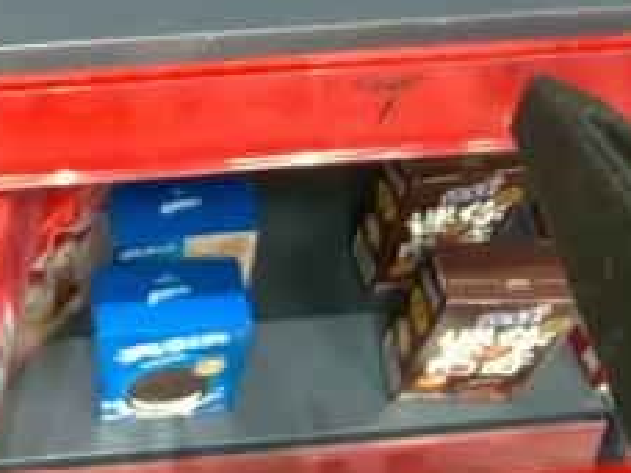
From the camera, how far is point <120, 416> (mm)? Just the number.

638

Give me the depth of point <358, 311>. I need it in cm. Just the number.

73.6

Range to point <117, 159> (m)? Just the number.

0.311

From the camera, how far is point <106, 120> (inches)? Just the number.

11.9

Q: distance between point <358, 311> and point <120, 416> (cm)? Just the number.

20.5

